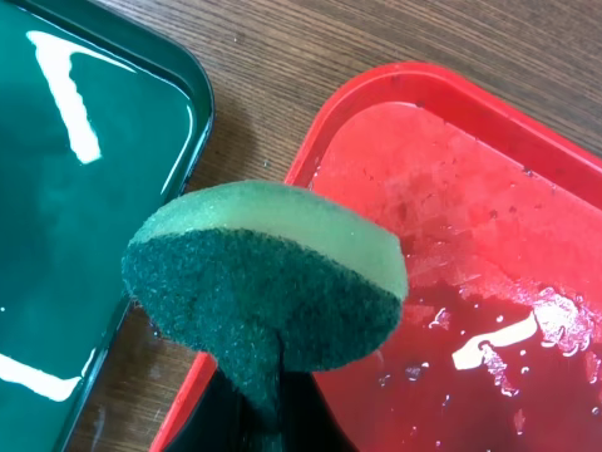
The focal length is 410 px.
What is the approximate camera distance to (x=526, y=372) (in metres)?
0.228

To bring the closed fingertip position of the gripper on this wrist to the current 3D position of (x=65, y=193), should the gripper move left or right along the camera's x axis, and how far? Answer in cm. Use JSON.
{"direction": "left", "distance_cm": 9.6}

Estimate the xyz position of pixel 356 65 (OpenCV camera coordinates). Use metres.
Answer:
(0.026, -0.075, 0.195)

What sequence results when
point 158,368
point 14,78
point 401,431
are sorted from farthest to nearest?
point 401,431 > point 158,368 > point 14,78

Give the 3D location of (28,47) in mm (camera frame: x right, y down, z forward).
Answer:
(-117, -77, 164)

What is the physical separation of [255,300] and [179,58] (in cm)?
13.9

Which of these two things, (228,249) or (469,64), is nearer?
(228,249)

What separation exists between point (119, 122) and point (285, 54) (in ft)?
0.267

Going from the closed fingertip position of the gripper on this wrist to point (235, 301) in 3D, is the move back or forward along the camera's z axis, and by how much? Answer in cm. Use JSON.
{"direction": "back", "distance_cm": 2.1}

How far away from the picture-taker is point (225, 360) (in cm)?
7.7

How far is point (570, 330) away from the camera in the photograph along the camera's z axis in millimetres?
229

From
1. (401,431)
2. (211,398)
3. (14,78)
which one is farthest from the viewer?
(401,431)

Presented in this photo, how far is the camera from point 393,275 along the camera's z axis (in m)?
0.077

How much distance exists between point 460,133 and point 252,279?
16.7 centimetres

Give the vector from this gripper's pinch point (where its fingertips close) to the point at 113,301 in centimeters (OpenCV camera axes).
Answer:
(-7.9, 0.2, 8.9)

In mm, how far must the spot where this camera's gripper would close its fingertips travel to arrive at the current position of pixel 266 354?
22

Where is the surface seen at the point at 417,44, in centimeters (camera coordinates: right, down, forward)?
(5.5, -8.6, 19.9)

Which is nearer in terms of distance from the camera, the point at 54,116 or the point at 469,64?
the point at 54,116

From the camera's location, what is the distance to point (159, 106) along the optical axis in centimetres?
17.6

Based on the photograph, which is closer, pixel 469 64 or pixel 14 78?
pixel 14 78

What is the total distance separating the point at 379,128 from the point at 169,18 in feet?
0.354

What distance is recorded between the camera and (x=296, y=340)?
3.04 inches

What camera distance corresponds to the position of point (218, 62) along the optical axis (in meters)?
0.183

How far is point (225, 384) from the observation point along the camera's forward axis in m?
0.074

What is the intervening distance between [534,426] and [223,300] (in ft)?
0.773

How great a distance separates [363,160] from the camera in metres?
0.197

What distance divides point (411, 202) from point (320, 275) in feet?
0.473
